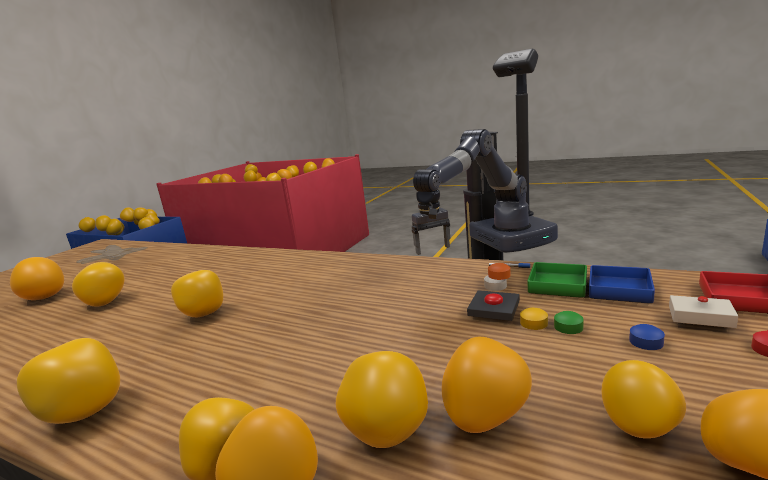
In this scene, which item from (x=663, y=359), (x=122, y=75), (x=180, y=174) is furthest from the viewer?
(x=180, y=174)

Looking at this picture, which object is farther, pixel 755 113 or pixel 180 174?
pixel 755 113

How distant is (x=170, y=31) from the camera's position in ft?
18.99

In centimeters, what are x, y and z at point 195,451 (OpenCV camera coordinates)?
(-33.0, 37.0, 75.3)

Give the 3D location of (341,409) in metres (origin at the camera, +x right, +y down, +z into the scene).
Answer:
(-0.080, 0.320, 0.812)

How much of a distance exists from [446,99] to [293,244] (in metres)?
6.15

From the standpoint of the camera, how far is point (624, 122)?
297.54 inches

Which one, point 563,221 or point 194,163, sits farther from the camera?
point 194,163

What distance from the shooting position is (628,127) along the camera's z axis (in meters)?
7.56

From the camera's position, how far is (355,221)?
15.174 ft

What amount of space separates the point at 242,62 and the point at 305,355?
6.91m

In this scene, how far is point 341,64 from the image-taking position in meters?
9.49

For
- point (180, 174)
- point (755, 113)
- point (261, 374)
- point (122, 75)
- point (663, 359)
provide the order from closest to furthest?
point (663, 359), point (261, 374), point (122, 75), point (180, 174), point (755, 113)

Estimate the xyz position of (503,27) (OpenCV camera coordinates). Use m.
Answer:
(2.190, -3.895, 7.891)

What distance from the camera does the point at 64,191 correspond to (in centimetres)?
470.6

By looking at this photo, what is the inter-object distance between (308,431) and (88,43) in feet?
19.11

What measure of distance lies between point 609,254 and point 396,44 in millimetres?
6867

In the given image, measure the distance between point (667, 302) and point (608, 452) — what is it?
658 millimetres

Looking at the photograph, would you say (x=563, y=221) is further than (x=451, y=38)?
No

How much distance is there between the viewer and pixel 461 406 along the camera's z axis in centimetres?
79.1

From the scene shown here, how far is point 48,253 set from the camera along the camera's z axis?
4588mm

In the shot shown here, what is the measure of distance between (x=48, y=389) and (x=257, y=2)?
7743 mm

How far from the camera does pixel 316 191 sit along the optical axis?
3.97 m
